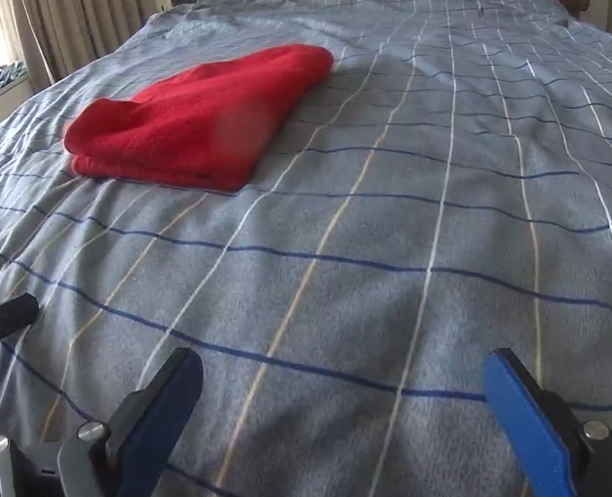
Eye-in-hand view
Input: Tell me the distance between the camera and the surface at [364, 101]. Use centimeters. No need to be exact.
Output: 32 cm
Input: how much further back is the surface at [52, 259] compared to the surface at [328, 298]
Use centimeters. No need to be exact.
Output: 6 cm
Input: Is the surface at [597, 127] nearer to the point the photo was taken from than the surface at [353, 488]?
Output: Nope
Input: How far off is the surface at [389, 148] from the surface at [52, 259]? Use centimeters. No need to be exact.
Output: 24 cm
Input: How far away from the viewer does the surface at [545, 343] sit? Use centimeters. No need to be exact.
Output: 12 cm
Input: Depth reading at the surface at [389, 148]? Use centimeters. No need to be exact.
Output: 23 cm
Input: Any idea how far the surface at [545, 343] is from the surface at [364, 101]? Use centimeters. No need to be exact.
Output: 27 cm
